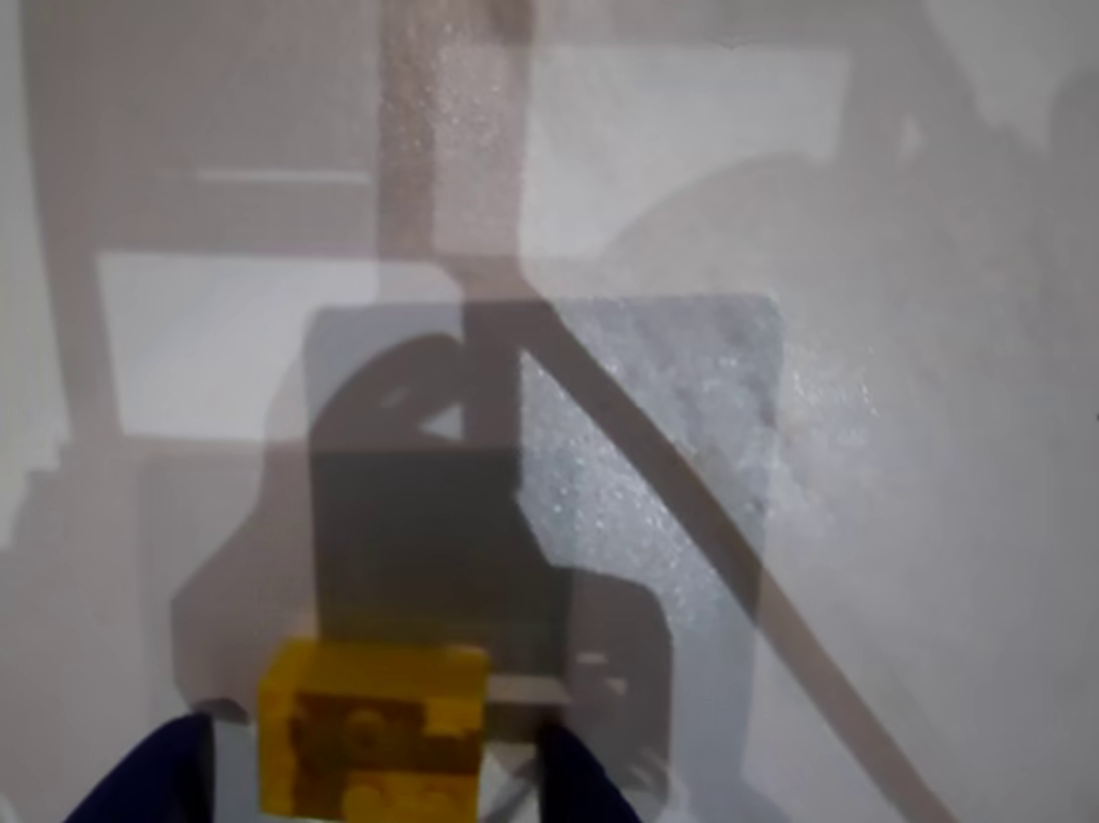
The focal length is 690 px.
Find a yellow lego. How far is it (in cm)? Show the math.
Pixel: (372, 730)
Opposite edges: (258, 723), (481, 742)
Size in pixels = √((481 - 258)² + (742 - 723)²) = 224 px
Physical size ≈ 2.5 cm
Distance from the camera = focal length · physical size / size in pixels = 690 · 2.5 / 224 = 7.7 cm
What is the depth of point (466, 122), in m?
0.072
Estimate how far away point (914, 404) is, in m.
0.075
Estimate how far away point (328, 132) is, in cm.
7.3
